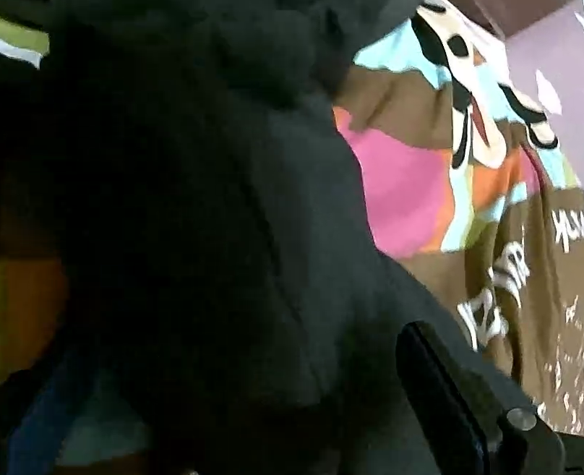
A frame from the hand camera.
Prompt: Guess how far the surface at column 431, row 180 is from the lens.
Response: 304 millimeters

Prompt: Out of the surface at column 492, row 271 and the surface at column 522, row 178, which is closer in?
Response: the surface at column 492, row 271

Prompt: Is the surface at column 172, row 345 less than 47 millimeters away from where the picture was taken? Reply YES or NO.
Response: NO

Prompt: Depth of the surface at column 530, row 242 from the viewer?
Response: 517 millimeters

Prompt: Along the viewing direction, how far away is the surface at column 520, row 117?
Response: 614 millimeters

